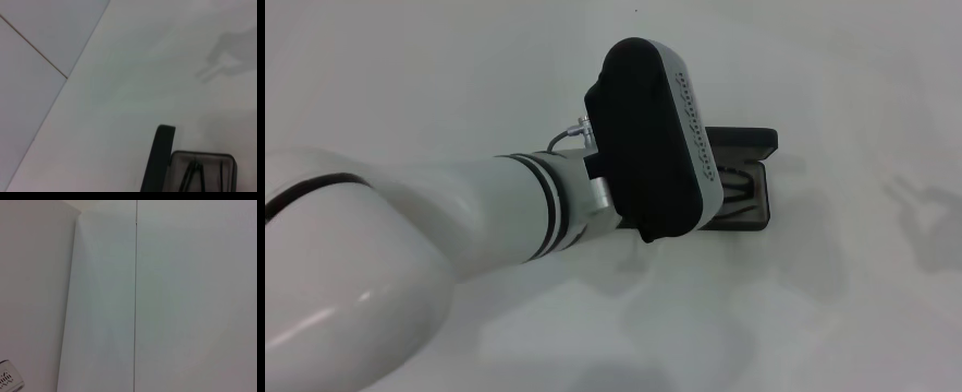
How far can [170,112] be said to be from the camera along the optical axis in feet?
1.041

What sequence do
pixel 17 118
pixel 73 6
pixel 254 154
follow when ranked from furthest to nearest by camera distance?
pixel 73 6 → pixel 17 118 → pixel 254 154

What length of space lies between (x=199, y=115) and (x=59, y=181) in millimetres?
212

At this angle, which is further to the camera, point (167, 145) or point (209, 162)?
point (209, 162)

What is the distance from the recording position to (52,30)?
0.465 meters

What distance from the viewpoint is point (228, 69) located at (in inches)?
12.30

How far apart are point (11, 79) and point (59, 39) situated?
0.421ft

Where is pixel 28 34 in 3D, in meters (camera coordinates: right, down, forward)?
(-0.167, -0.110, 0.427)

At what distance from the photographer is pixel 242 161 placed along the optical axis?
24.0 cm

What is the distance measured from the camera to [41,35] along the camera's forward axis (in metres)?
0.446

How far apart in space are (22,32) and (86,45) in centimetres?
14.7

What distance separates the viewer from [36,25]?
1.439 feet

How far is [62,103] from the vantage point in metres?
0.449

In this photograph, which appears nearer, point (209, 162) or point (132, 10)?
point (209, 162)

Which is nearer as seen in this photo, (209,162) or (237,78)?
(209,162)

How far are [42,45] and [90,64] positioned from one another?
0.095 meters

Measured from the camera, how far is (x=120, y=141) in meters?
0.331

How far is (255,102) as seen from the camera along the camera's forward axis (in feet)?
0.879

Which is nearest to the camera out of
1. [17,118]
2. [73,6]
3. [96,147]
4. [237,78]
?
[237,78]

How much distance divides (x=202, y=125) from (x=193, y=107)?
0.028 metres

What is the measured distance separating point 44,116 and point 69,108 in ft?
0.173

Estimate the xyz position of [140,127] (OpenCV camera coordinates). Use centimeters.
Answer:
(1.9, 4.1, 32.7)

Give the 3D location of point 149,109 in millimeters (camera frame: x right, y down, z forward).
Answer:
(32, 16, 339)
